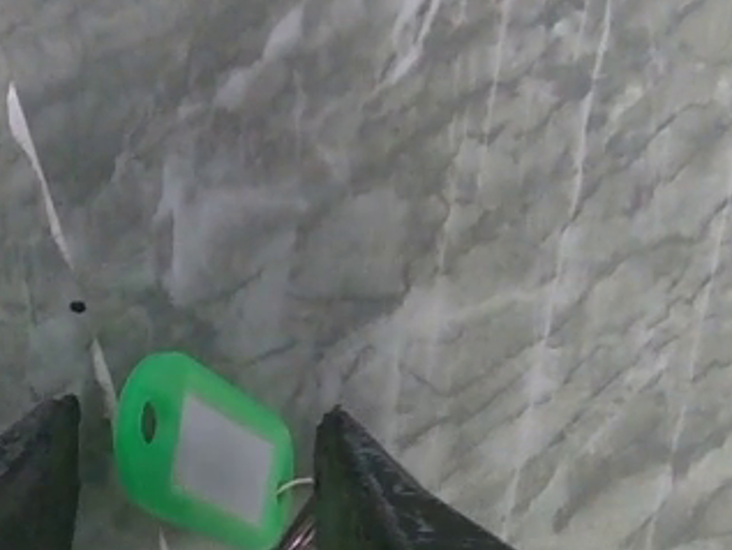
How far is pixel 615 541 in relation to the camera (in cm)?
20.1

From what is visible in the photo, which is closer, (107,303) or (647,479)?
(107,303)

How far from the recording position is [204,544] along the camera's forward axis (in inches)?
6.43

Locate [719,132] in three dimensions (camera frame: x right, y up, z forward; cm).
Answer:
(6.2, 2.5, 18.9)

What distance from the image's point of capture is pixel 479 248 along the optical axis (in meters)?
0.17

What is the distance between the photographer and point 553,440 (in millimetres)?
189

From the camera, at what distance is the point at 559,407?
18.8 cm

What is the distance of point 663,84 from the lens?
7.16 inches

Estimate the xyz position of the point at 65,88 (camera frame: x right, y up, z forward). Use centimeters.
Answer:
(-4.3, 2.6, 13.8)

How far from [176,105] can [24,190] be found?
0.03 m

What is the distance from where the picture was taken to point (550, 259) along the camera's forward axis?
0.18m

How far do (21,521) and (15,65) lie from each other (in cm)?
6.2

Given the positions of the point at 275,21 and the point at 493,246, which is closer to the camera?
the point at 275,21

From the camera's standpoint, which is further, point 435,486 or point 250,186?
point 435,486

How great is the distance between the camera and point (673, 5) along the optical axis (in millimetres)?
179

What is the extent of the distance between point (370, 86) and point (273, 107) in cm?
1.6

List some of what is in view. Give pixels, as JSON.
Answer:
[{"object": "metal keyring", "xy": [294, 544]}]

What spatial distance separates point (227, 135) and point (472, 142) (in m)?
0.04
